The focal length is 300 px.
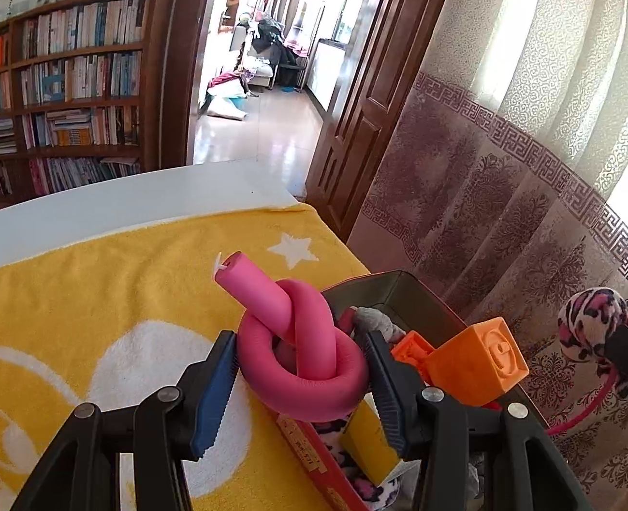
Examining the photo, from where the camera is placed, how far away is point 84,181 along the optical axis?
1.184 meters

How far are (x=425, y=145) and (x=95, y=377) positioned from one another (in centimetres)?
78.4

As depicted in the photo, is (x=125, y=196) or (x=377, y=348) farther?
(x=125, y=196)

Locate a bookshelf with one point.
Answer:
(55,103)

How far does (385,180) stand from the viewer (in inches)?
31.39

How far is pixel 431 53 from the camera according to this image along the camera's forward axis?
1.840 ft

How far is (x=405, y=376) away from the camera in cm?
8.7

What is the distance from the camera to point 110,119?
3.400ft

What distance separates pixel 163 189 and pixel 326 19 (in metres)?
4.428

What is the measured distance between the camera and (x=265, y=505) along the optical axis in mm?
151

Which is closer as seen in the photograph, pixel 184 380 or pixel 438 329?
pixel 184 380

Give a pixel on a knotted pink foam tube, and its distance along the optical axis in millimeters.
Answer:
[297,355], 105 millimeters

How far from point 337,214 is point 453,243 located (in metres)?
0.804

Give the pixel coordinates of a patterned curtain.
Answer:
[514,210]

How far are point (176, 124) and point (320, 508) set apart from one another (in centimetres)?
157.0

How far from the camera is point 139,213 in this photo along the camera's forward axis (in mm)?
350

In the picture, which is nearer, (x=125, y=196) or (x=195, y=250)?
(x=195, y=250)

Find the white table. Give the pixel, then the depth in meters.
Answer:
(103, 210), 0.337 meters

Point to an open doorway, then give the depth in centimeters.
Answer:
(263,65), 340.7 centimeters

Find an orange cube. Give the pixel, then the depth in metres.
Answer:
[478,367], 0.165 metres

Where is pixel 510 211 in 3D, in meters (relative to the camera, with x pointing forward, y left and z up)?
(0.406, -0.322, 0.072)

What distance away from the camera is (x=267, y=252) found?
0.349 meters

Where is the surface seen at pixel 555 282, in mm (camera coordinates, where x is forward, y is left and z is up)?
(345, -374, -39)
